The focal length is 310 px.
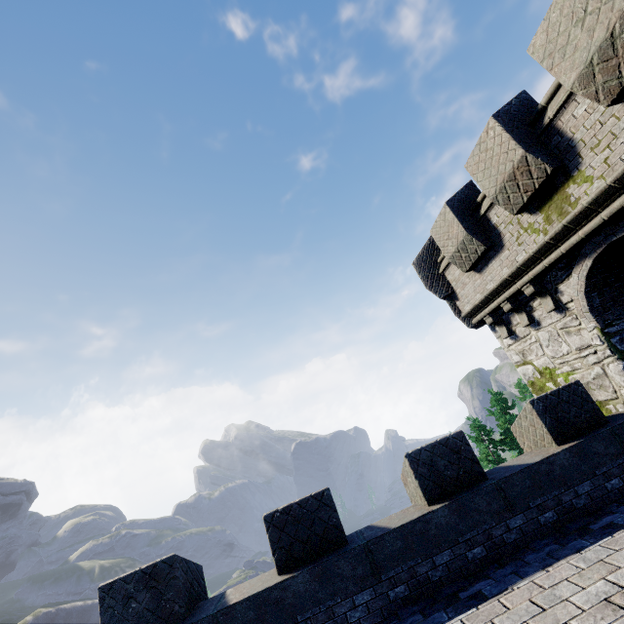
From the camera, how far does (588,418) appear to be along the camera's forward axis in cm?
659

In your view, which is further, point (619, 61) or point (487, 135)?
point (487, 135)

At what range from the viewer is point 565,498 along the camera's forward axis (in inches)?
227

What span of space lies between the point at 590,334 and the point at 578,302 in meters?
0.77

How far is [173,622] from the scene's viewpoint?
5242mm

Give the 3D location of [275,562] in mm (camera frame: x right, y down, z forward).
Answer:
(-655, 4477, 5586)

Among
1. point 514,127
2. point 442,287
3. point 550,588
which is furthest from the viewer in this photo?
point 442,287

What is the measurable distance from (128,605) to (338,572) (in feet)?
12.0

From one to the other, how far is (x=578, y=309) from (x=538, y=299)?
1.09 m

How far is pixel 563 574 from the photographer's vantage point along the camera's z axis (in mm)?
2736

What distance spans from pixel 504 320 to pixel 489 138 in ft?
17.5

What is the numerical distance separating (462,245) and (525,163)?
2.82m

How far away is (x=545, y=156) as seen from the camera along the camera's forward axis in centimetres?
618

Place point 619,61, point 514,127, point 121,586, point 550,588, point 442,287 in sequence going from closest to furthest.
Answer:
1. point 550,588
2. point 619,61
3. point 121,586
4. point 514,127
5. point 442,287

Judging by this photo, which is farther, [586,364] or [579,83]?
[586,364]

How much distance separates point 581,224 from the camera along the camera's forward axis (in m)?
6.29

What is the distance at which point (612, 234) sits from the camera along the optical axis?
6082 millimetres

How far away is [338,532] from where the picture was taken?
5762mm

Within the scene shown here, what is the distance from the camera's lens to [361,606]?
5121 mm

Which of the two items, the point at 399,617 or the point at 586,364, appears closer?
the point at 399,617

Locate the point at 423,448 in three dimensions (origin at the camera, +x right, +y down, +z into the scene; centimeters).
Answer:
(227, 279, 634)

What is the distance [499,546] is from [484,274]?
6.67m

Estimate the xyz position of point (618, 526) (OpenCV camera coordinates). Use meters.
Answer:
(4.93, 3.44, 5.02)
